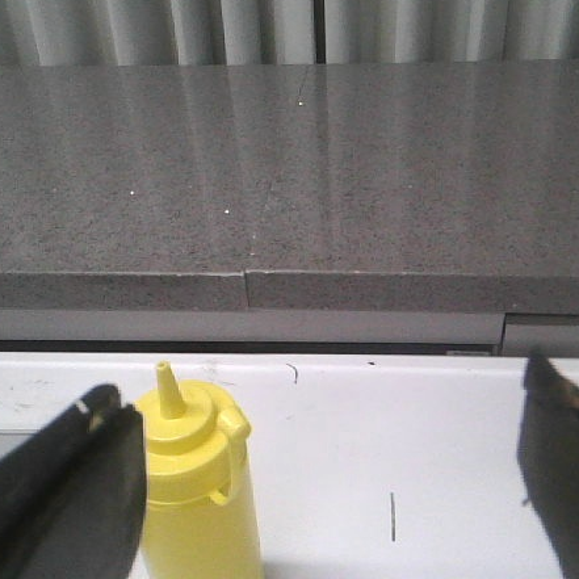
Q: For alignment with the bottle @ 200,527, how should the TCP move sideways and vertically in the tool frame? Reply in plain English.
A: The end effector points straight at the bottle @ 200,527 after shifting 58 mm left and 161 mm down.
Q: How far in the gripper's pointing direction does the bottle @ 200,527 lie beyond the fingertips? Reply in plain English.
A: The axial distance from the jaws to the bottle @ 200,527 is 144 mm.
